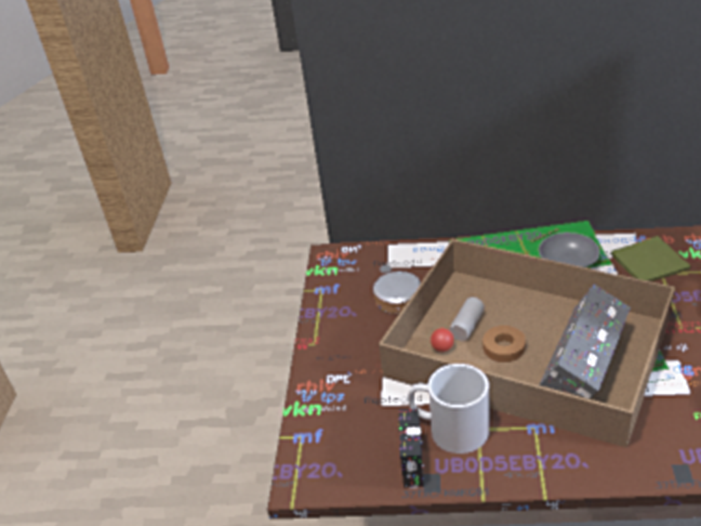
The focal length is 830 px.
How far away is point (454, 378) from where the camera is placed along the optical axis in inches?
48.15

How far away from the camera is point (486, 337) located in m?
1.362

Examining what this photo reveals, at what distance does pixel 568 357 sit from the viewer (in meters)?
1.212

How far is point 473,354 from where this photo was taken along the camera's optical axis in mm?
1361

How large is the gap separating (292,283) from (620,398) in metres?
1.824

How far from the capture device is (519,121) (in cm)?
177.1

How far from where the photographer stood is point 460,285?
1508 mm

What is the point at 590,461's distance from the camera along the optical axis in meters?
1.161

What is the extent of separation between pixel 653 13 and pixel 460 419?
0.951 metres

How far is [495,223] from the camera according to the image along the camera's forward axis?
76.17 inches

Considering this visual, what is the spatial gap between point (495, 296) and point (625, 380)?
292 mm

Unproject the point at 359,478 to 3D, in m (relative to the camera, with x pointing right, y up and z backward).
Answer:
(0.013, -0.312, -1.188)

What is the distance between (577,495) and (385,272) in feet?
1.952

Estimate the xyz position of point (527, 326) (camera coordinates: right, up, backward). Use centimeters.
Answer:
(30.3, -10.8, -140.0)
